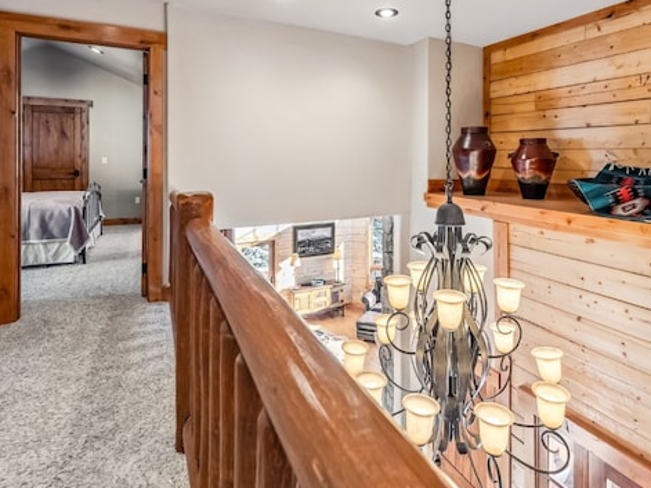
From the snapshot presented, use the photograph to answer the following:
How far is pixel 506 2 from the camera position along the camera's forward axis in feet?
10.1

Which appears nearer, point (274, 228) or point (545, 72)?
point (545, 72)

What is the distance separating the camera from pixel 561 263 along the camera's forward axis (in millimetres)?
3232

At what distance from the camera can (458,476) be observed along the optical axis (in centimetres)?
438

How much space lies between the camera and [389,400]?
511cm

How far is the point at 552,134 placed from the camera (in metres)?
3.57

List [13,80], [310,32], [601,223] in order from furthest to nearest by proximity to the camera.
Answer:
[310,32], [13,80], [601,223]

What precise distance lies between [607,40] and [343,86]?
78.3 inches

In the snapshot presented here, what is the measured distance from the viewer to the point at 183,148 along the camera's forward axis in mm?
3491

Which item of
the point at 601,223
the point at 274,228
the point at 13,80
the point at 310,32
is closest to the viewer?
the point at 601,223

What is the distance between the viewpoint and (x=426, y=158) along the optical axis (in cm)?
408

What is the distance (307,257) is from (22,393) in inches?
177

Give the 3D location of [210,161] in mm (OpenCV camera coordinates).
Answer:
(-842, -616, 3581)

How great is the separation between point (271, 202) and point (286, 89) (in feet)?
2.99

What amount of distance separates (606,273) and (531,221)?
565mm

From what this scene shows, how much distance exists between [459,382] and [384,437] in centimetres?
178

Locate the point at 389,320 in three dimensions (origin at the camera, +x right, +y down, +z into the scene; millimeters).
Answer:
(311, 368, 2270)

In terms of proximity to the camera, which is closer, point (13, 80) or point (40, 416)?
point (40, 416)

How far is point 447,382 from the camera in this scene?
6.67 ft

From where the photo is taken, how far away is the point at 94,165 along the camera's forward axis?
29.5 ft

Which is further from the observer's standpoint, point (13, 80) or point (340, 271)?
point (340, 271)

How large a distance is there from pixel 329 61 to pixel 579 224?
7.81 feet

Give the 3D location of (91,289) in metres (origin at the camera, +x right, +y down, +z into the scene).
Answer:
(-1.91, 0.38, 4.06)
